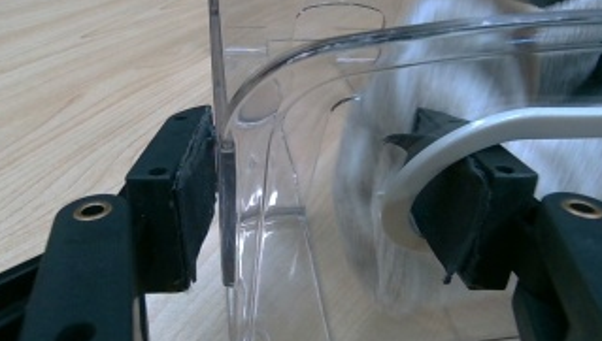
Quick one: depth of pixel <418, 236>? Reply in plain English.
10.9 cm.

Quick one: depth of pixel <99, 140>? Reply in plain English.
23.3 cm.

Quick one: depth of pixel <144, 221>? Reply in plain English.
7.8 cm.

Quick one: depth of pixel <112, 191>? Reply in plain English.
20.9 cm.

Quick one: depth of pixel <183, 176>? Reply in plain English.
8.0 cm.

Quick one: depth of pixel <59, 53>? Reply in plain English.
28.5 cm.

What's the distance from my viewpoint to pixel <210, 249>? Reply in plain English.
19.5 cm.

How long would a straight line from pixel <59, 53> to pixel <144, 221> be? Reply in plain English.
approx 27.0 cm

